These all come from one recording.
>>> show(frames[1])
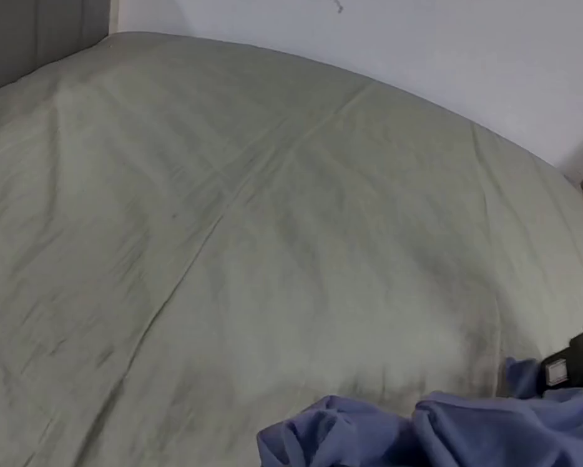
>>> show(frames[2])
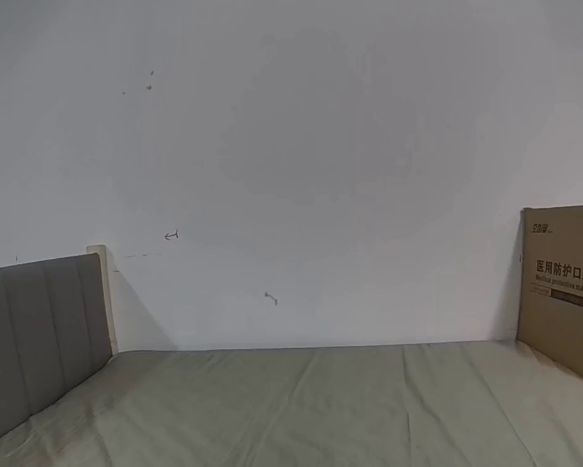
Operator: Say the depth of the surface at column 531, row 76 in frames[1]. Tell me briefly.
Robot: Depth: 79.5 cm.
